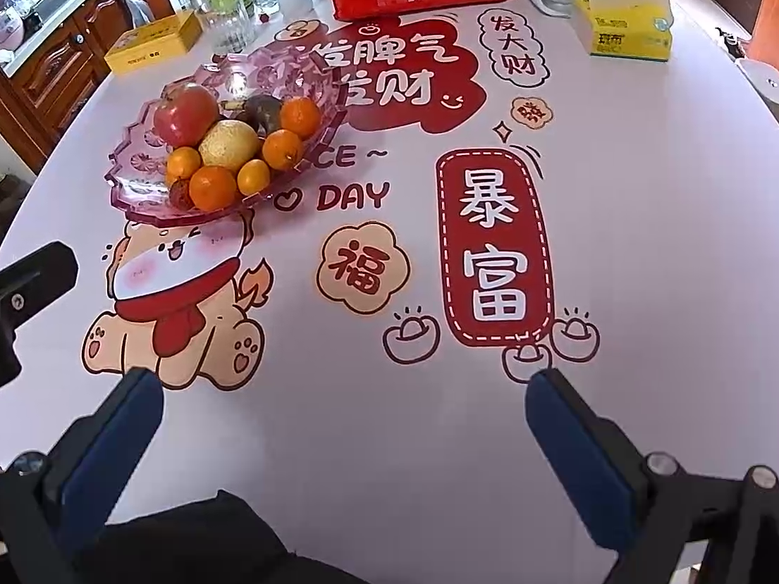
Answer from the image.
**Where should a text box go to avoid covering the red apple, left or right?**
right

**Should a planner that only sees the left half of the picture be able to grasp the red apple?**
yes

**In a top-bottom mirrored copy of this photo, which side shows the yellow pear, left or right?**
left

